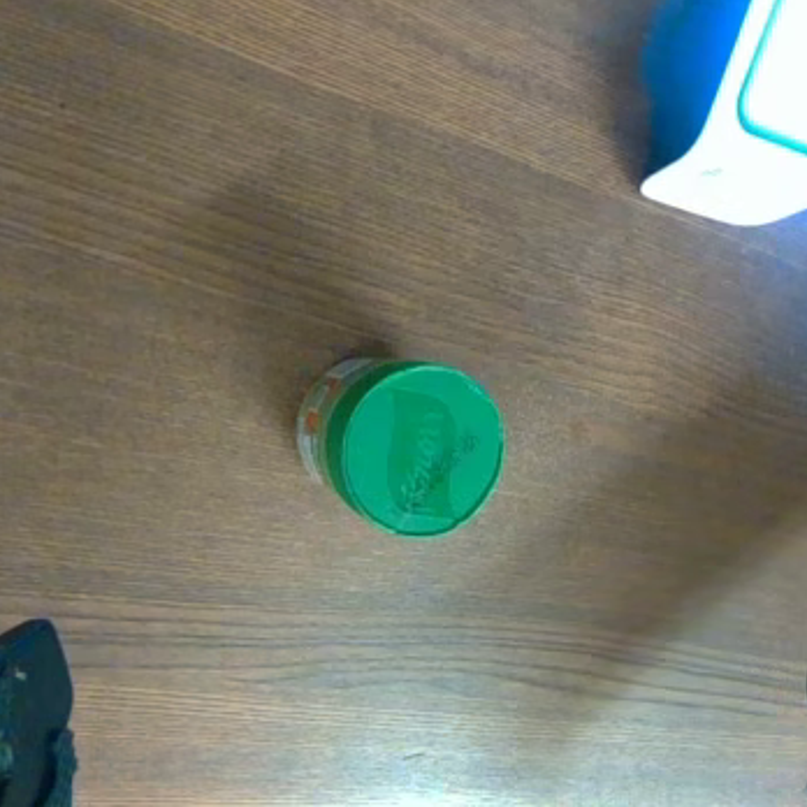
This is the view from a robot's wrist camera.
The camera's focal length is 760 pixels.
### Give the lateral move that would center the gripper on the green-lidded jar at [400, 416].
1.7 cm to the left.

### What is the projected distance from the fingertips to the green-lidded jar at [400, 416] along the approach direction?
Approximately 17.3 cm.

